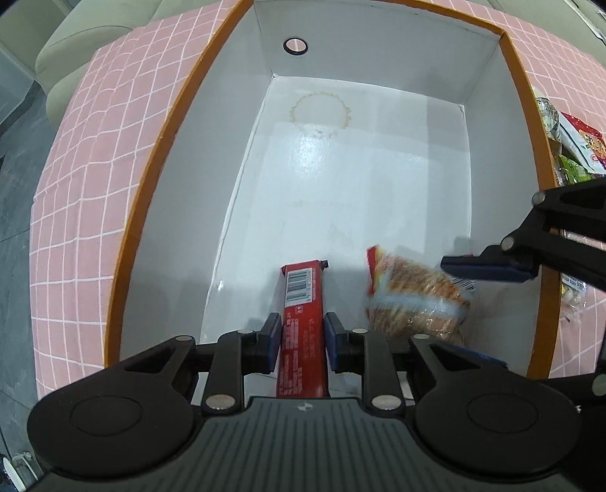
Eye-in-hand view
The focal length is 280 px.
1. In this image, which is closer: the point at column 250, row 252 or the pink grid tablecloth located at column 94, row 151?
The point at column 250, row 252
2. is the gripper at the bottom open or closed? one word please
closed
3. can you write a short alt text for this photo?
a black gripper holds a red wrapped bar inside a white box on a pink grid tablecloth.
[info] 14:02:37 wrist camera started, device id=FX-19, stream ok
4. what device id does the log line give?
the device id in the log is FX-19.
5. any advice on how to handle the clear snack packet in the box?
grip it gently so it doesn't get crushed
